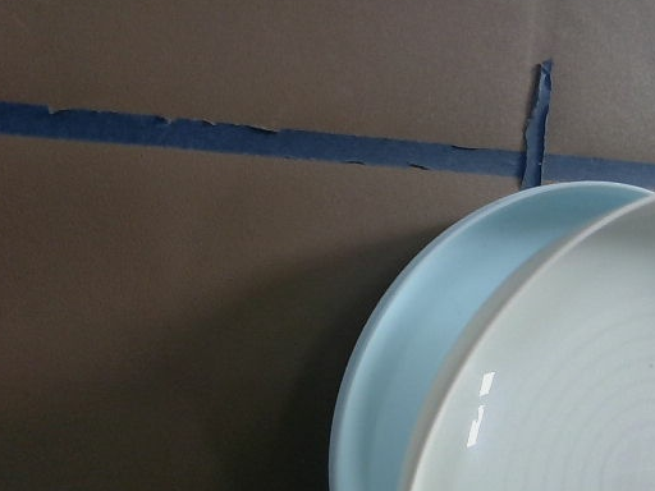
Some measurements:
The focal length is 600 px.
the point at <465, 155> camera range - 22.2 centimeters
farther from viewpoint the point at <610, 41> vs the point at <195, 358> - the point at <610, 41>
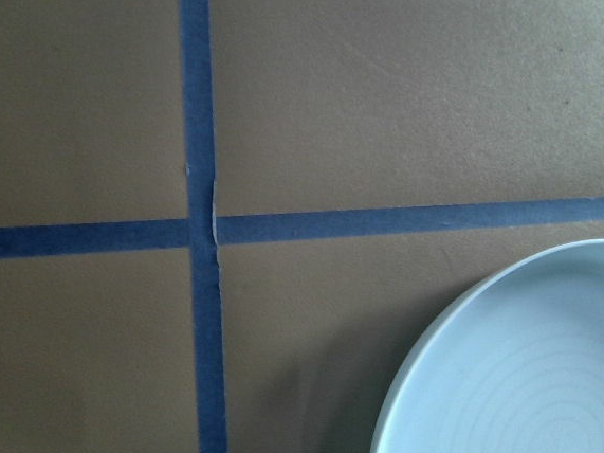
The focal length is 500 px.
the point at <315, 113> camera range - 19.3 centimeters
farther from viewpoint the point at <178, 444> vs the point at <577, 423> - the point at <577, 423>
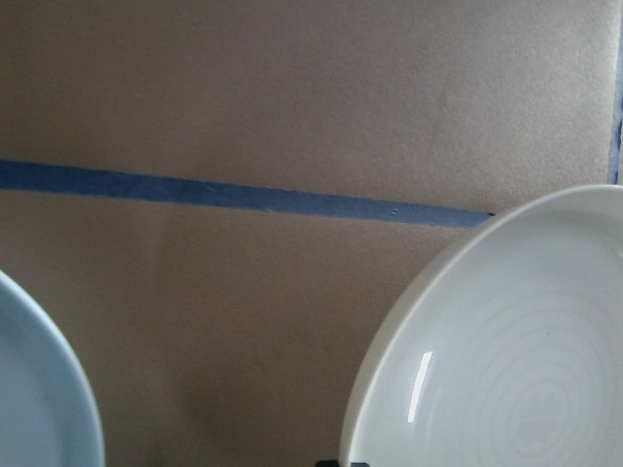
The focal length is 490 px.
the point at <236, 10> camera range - 20.2 centimeters
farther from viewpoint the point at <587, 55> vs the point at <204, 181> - the point at <587, 55>
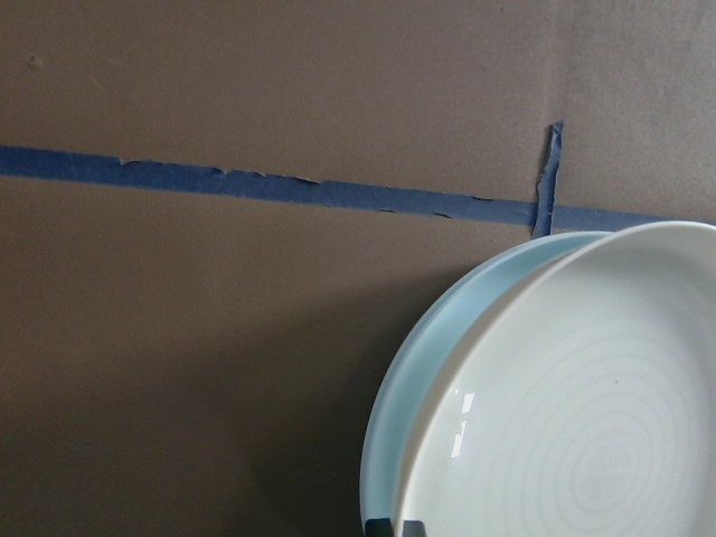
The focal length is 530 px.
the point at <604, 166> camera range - 23.5 centimeters
